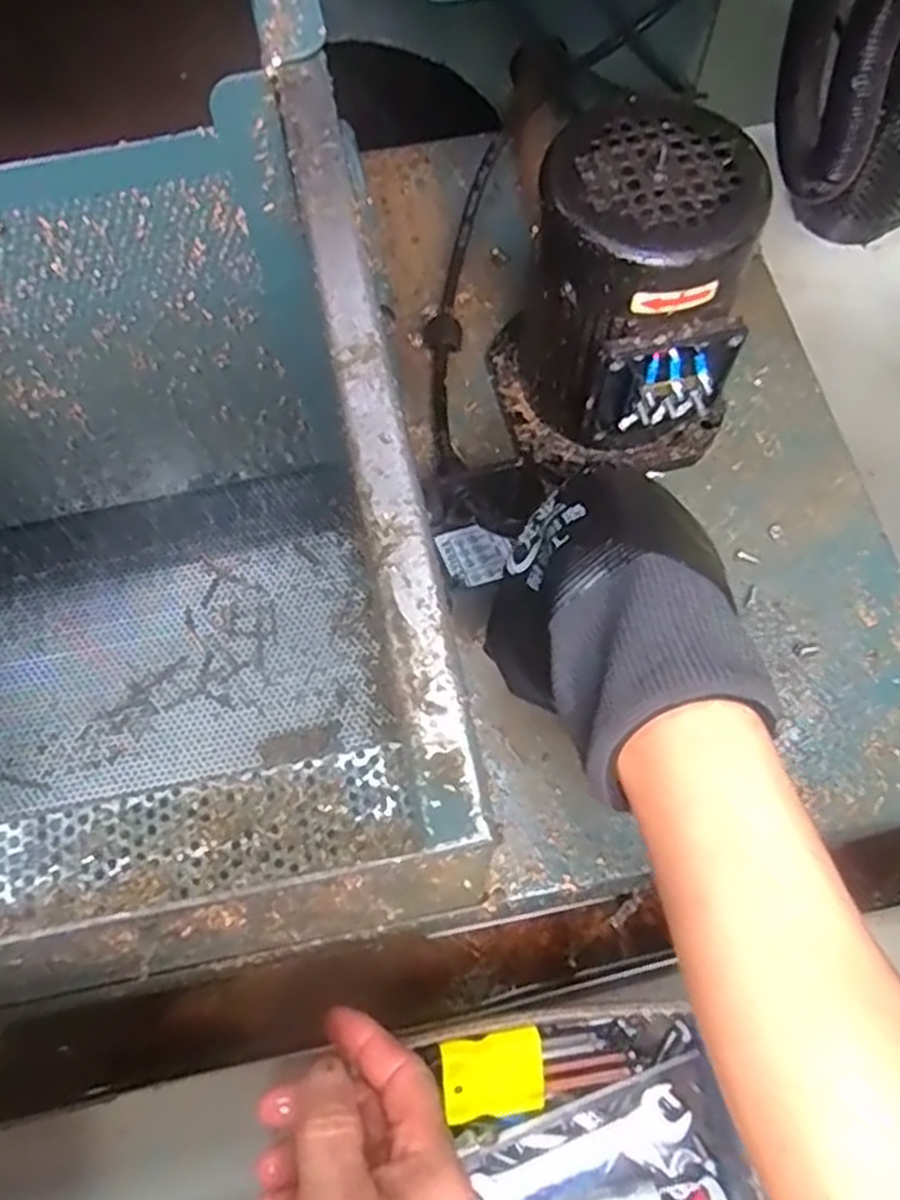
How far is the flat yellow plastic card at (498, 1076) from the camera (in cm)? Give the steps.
Endpoints: (441, 1086), (544, 1067)
Real size ≈ 6.9 cm
Apparent size = √((544 - 441)² + (1086 - 1067)²) = 105 px
Focal length ≈ 840 px
Depth = focal length × real size / apparent size = 840 × 6.9 / 105 = 55.2 cm
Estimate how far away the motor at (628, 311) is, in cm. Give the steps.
Endpoints: (667, 95), (560, 480)
Real size ≈ 20.3 cm
Apparent size = √((667 - 560)² + (480 - 95)²) = 400 px
Depth = focal length × real size / apparent size = 840 × 20.3 / 400 = 42.6 cm
